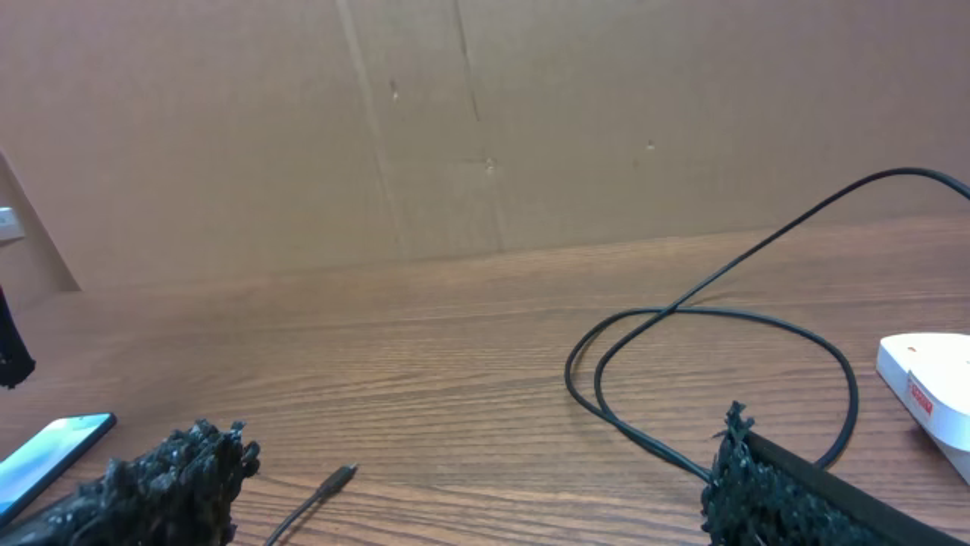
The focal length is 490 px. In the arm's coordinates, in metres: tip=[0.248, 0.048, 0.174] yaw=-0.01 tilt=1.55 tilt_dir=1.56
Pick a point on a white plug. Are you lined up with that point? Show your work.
White plug: pixel (925, 358)
Going straight down, the gripper lands: below the image
Offset right in the image ≈ 0.246 m
Offset up in the image ≈ 0.177 m
Image right, in the arm's axes = (cos(yaw), sin(yaw)) = (cos(-0.01), sin(-0.01)) = (1.000, -0.010)
Image up, in the arm's axes = (-sin(yaw), cos(yaw)) = (0.010, 1.000)
Move = offset right × image right + offset up × image up = 0.246 × (1.000, -0.010) + 0.177 × (0.010, 1.000) = (0.248, 0.175) m
Target = tip + move = (0.248, 0.048) + (0.248, 0.175) = (0.496, 0.223) m
Length of the move = √(0.248² + 0.175²) = 0.304 m
Lined up (within 0.02 m)? 0.304 ≥ 0.02, so no
